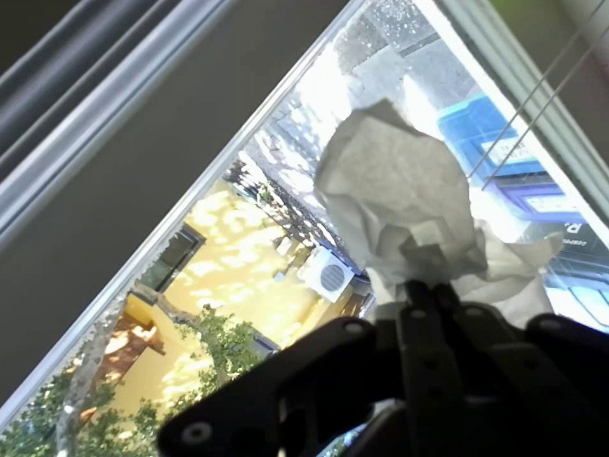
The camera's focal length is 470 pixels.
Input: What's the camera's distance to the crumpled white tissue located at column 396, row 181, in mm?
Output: approx. 144 mm
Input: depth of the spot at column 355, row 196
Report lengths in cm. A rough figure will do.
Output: approx. 15 cm
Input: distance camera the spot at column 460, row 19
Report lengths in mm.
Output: approx. 281 mm
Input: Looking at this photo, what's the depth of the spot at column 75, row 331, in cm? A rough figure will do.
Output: approx. 19 cm
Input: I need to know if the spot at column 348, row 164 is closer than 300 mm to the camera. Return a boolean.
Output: true
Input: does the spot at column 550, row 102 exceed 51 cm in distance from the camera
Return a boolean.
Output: false
